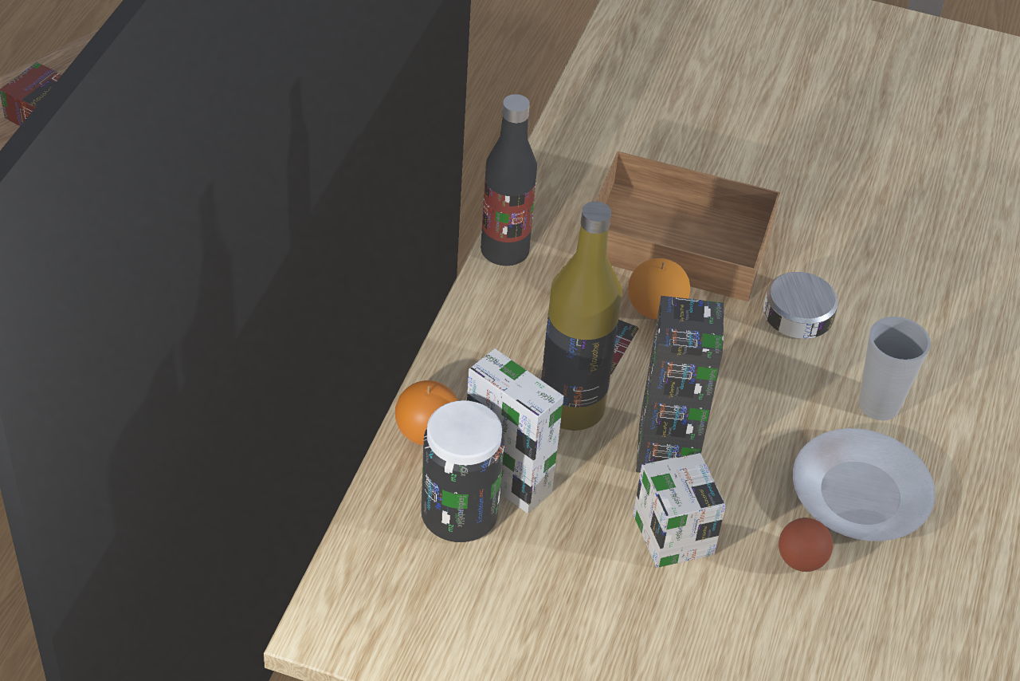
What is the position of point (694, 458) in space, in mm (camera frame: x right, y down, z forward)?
(193, 124, 1915)

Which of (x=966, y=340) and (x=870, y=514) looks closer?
(x=870, y=514)

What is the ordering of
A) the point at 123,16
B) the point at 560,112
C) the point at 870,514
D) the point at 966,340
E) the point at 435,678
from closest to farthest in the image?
the point at 123,16 → the point at 435,678 → the point at 870,514 → the point at 966,340 → the point at 560,112

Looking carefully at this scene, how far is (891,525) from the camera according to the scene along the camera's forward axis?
6.461ft

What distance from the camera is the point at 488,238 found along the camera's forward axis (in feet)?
7.201

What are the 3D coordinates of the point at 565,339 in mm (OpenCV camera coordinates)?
(59, -1, 1943)

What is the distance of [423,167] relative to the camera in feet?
9.448

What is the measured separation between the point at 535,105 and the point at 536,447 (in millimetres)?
2023

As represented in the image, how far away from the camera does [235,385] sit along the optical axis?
89.95 inches

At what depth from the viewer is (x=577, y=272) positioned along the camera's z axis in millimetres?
1894

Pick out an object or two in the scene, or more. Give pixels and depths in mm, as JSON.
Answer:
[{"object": "ball", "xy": [806, 545], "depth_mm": 1893}]

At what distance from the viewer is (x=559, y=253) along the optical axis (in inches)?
87.98

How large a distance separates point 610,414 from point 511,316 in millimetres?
185

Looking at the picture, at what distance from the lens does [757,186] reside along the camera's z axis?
7.405ft

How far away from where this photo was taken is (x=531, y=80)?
386.9 centimetres

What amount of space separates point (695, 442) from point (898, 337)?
279mm

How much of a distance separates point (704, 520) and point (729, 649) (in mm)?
133

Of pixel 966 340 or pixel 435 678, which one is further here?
pixel 966 340
